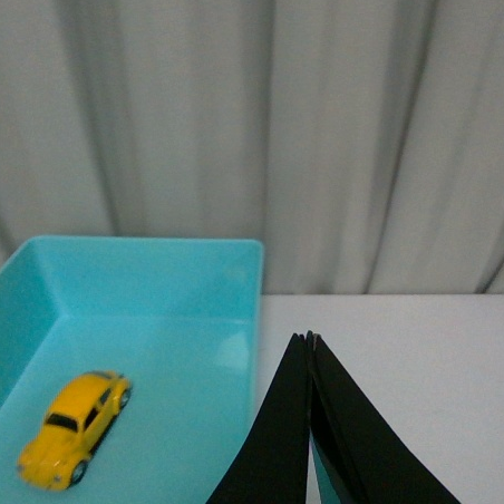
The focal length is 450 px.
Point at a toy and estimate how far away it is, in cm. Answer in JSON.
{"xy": [52, 464], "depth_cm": 32.8}
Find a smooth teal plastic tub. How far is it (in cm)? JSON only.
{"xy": [8, 364], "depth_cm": 41.1}
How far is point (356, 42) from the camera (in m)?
0.363
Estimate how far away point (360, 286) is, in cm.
54.0
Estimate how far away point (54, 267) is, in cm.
46.8
